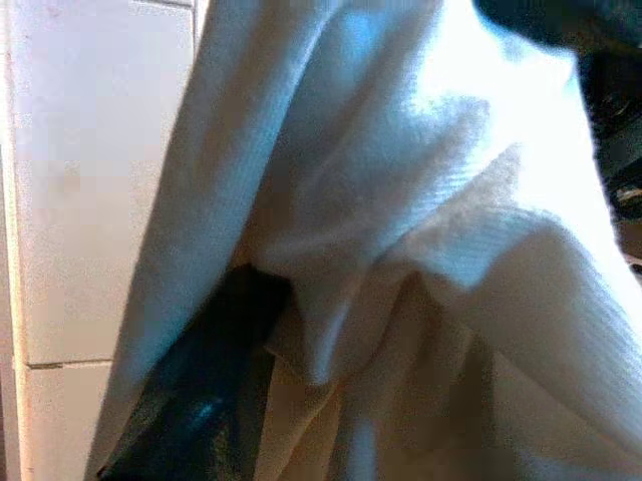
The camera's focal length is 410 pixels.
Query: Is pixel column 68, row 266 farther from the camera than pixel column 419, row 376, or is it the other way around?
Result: Pixel column 68, row 266.
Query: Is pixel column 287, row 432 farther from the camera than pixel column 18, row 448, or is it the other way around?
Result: Pixel column 18, row 448.
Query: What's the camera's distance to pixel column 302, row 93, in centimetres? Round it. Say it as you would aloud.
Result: Six centimetres.
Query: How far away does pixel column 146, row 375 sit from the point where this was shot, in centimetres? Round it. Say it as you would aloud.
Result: Six centimetres.
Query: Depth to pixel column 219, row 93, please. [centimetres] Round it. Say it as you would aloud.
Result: Six centimetres.
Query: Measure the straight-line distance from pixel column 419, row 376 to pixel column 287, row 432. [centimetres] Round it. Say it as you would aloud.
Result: Four centimetres.
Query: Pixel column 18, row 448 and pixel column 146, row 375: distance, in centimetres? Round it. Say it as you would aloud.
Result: Forty centimetres.
